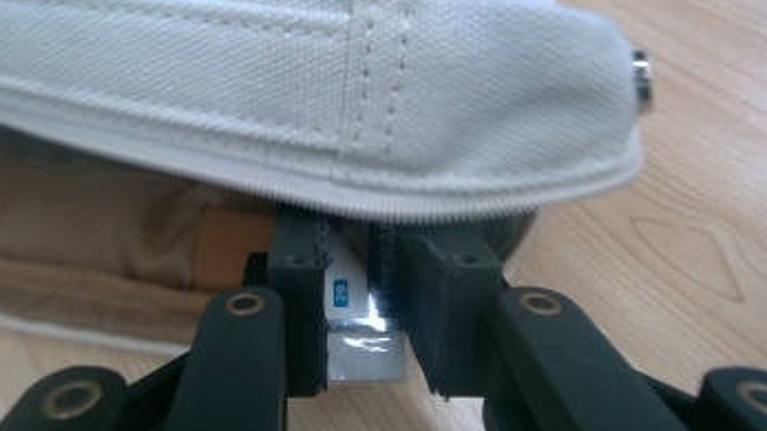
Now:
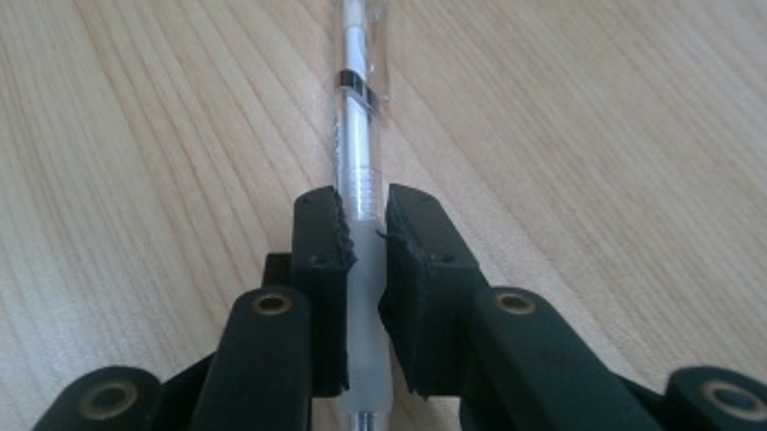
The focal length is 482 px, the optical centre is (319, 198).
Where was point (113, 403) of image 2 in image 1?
on the gripper
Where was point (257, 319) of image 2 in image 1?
on the gripper
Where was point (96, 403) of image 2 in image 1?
on the gripper
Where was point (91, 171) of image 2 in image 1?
out of view
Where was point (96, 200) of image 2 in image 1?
out of view
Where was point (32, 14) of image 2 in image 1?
out of view
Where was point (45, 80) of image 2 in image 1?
out of view
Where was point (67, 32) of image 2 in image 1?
out of view
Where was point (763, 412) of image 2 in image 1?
on the gripper
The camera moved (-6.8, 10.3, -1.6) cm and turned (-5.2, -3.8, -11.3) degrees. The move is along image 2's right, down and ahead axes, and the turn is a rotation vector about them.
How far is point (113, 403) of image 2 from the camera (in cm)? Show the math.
Match in image 1: it moves with the camera, so can't triangulate
Depth: about 5.3 cm
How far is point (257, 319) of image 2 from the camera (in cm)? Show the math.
Match in image 1: it moves with the camera, so can't triangulate
Depth: about 6.3 cm
